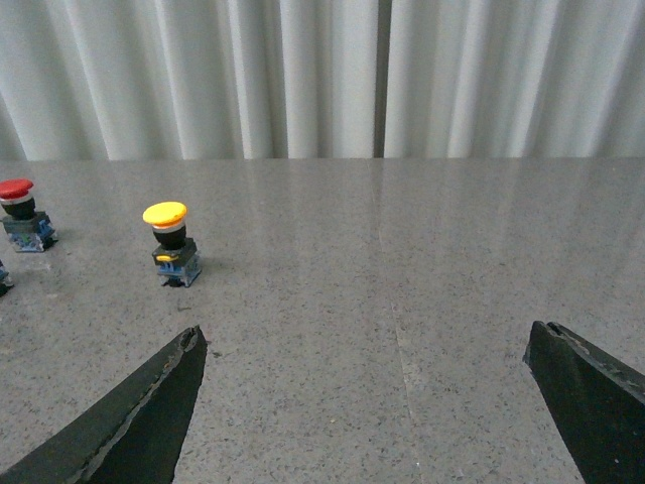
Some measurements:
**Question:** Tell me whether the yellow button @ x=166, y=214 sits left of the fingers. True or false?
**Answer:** True.

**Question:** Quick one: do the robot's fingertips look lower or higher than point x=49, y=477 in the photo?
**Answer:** Higher.

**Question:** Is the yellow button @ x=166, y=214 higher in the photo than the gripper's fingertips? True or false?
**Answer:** True.

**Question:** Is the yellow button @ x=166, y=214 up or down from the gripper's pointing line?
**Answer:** Down.

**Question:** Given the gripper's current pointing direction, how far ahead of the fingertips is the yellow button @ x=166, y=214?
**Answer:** 247 millimetres.

